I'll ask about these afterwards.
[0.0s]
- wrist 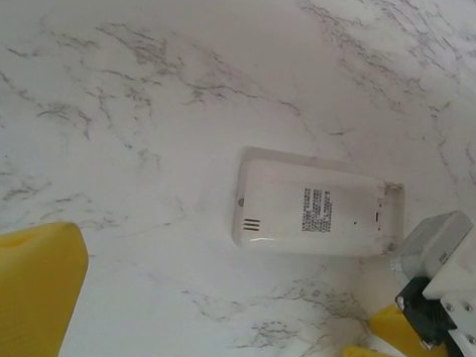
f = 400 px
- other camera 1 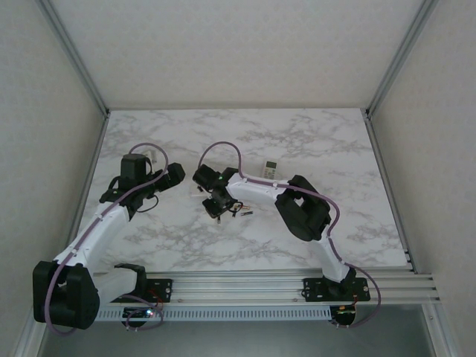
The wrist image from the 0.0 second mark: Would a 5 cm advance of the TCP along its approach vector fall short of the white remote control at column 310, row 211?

Yep

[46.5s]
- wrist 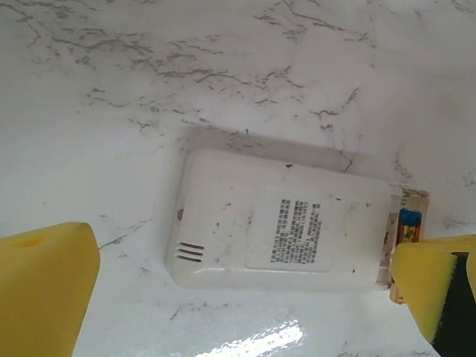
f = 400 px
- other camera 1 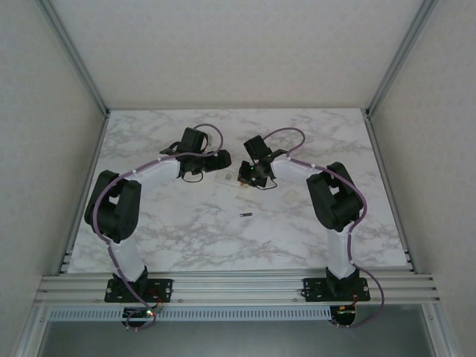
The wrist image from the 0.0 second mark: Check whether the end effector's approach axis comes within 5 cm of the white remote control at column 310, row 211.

Nope

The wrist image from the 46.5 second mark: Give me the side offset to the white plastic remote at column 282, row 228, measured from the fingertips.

0.1 cm left

